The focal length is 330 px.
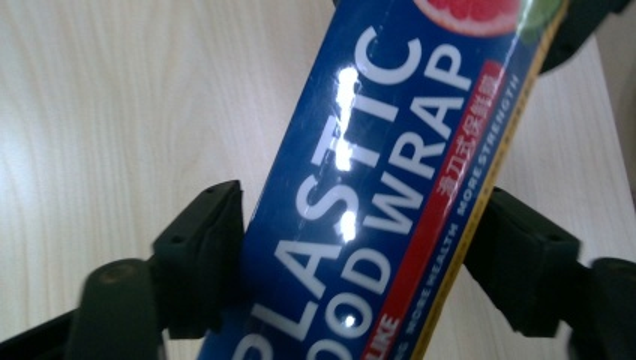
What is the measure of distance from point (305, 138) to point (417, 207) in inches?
1.16

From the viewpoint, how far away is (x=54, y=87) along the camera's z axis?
0.710 ft

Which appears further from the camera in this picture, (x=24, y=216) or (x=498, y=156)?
(x=24, y=216)

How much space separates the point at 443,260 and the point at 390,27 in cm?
5.3

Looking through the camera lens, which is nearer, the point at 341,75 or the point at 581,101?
the point at 341,75

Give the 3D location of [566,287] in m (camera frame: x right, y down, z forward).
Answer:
(0.049, 0.021, 0.064)

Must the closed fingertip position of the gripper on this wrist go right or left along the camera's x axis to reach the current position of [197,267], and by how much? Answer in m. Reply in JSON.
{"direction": "left", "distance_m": 0.033}

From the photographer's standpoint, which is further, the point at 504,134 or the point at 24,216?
the point at 24,216

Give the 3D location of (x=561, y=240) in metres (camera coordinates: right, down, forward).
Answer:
(0.048, 0.012, 0.063)

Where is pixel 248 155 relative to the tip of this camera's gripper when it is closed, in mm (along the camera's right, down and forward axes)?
(-53, -23, 89)

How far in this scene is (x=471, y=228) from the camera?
72 mm

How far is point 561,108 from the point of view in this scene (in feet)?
0.62

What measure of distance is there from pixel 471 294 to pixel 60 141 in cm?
27.5

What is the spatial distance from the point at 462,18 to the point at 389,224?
0.154ft

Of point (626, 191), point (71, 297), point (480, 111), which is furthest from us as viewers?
point (71, 297)

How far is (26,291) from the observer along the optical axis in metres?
0.21

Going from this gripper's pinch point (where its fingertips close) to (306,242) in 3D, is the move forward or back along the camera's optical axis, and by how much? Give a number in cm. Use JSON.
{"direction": "back", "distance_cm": 3.7}

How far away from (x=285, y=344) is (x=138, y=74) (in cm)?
20.5

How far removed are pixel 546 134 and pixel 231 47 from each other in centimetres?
19.9

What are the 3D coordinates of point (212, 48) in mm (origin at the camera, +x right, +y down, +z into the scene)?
(-68, -85, 210)

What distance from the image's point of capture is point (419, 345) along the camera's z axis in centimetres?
7.4

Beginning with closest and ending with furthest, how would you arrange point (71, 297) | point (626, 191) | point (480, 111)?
point (480, 111), point (626, 191), point (71, 297)

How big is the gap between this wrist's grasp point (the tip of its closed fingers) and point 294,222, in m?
0.04

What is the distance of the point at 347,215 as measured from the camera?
7.4cm

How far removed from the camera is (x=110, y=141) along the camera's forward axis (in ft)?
0.69

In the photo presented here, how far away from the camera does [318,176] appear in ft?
0.24

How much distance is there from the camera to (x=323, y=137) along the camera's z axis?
7.4 cm
